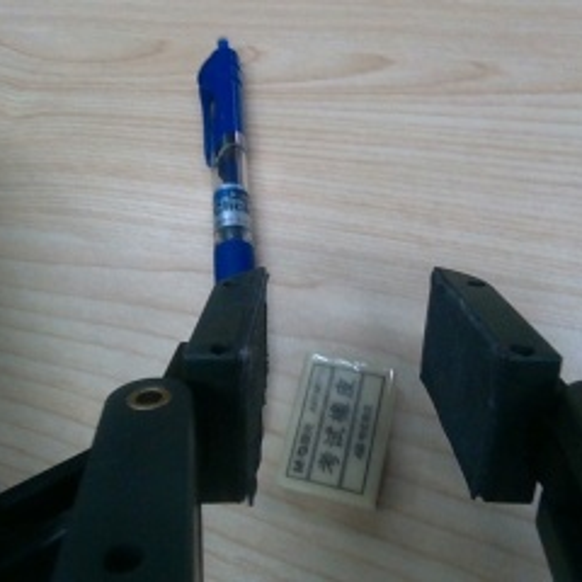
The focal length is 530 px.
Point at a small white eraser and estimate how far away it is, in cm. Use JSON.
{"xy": [333, 428], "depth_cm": 12.0}
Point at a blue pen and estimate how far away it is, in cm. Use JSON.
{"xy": [224, 183], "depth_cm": 16.3}
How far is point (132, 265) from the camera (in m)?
0.165
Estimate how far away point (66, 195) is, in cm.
18.3
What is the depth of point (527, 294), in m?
0.141
